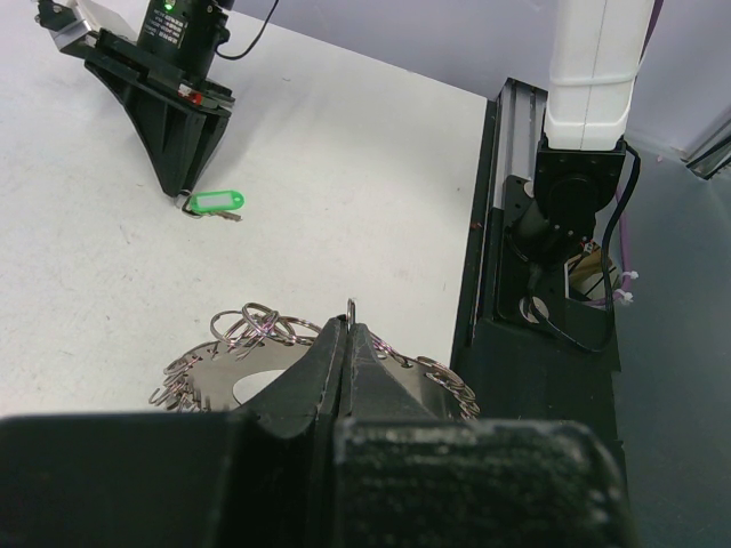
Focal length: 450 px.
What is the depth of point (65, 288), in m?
0.341
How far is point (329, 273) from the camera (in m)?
0.401
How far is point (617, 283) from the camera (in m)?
0.471
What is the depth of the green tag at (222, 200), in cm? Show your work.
Real span ~ 4.9 cm
Opposite edges: (189, 205), (244, 198)
Apparent span = sqrt((244 - 189)**2 + (205 - 198)**2) = 55 px
Distance = focal length * real span / apparent span = 450 * 4.9 / 55 = 40.1 cm
